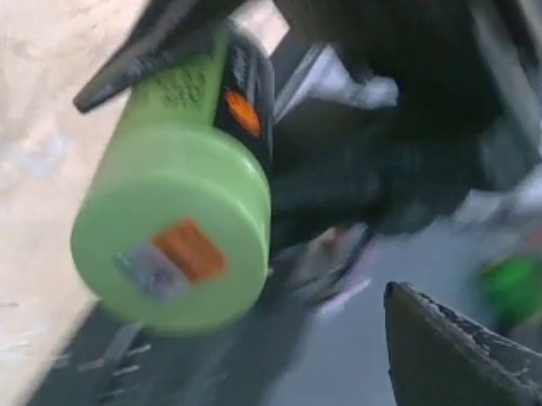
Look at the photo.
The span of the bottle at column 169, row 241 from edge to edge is 4.5 cm.
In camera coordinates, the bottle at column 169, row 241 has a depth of 16.0 cm.
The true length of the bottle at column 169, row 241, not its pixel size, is 7.5 cm.
